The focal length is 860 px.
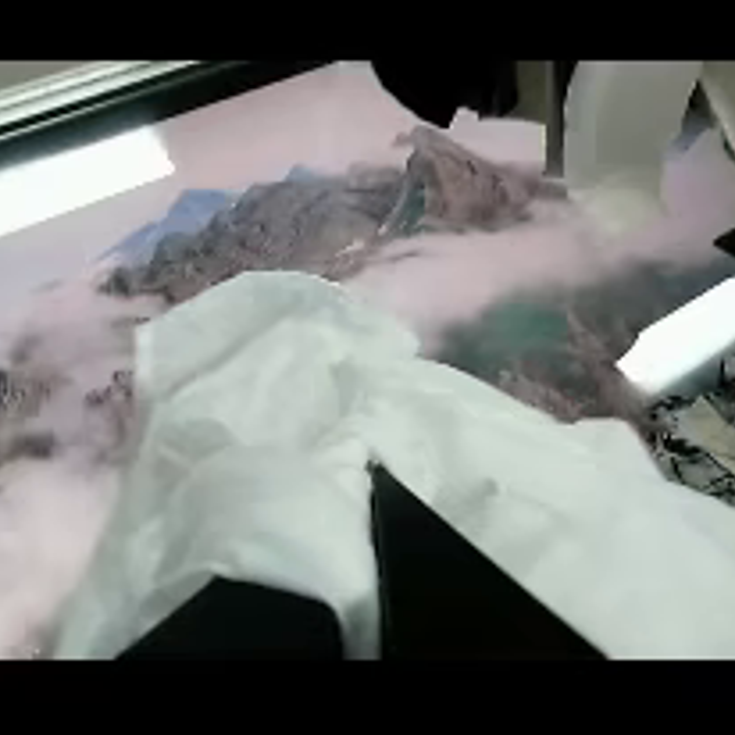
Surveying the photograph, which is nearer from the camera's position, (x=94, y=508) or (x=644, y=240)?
(x=94, y=508)

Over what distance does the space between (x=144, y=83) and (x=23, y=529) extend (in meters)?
0.56

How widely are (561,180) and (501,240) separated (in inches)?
4.76

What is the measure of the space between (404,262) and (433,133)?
0.20 m

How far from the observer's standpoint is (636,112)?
0.88 m

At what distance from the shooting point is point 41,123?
91.5 centimetres

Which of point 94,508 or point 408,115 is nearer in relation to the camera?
point 94,508

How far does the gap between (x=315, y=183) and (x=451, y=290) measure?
0.20 metres

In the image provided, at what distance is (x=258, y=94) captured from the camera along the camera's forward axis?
993 millimetres

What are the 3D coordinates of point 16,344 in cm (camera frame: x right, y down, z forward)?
(-30.6, -2.0, 73.7)

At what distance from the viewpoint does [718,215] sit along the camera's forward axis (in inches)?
37.24

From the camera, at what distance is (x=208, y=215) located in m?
0.86

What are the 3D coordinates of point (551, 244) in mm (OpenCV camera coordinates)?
(187, -126, 883)

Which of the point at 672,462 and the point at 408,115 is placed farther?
the point at 408,115

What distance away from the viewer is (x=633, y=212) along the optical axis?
0.92m

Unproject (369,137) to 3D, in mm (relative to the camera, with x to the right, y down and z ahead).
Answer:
(2, -257, 960)

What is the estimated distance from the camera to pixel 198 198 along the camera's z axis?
2.857 feet

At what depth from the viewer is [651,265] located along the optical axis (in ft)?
2.90

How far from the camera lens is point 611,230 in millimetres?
907

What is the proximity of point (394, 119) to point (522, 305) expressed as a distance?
300mm

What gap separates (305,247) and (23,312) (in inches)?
10.59
